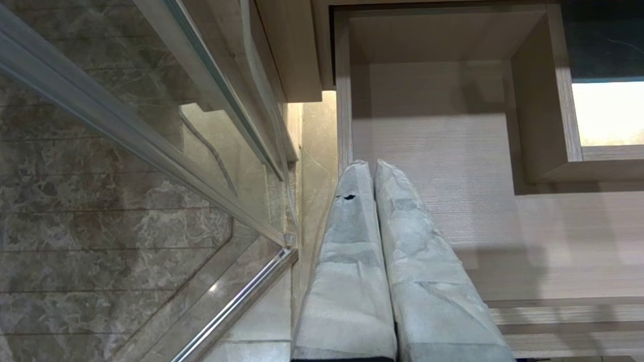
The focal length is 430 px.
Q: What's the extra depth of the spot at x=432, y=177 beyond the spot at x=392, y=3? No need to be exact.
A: 3 in.
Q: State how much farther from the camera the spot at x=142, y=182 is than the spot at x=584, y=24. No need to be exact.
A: 8 in.
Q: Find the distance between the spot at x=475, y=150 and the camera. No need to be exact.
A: 23 in.
